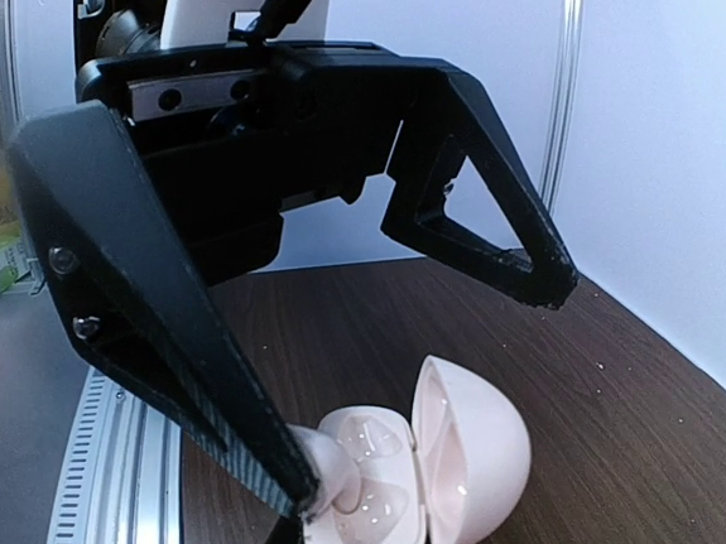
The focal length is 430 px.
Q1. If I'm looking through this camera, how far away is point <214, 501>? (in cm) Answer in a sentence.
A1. In camera coordinates, point <214, 501> has a depth of 32.6 centimetres.

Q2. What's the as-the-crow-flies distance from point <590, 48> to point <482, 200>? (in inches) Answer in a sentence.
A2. The vector from point <590, 48> to point <482, 200> has a length of 15.3 inches.

